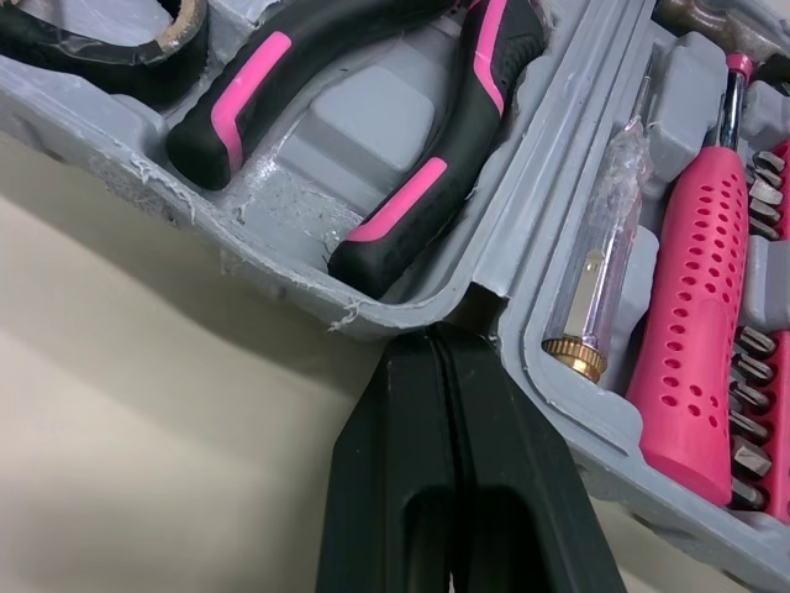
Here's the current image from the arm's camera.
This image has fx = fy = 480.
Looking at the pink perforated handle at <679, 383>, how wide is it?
Around 2.0 centimetres.
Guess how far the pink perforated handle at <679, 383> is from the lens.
Around 9.8 centimetres.
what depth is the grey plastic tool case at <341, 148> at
Around 10.2 centimetres.
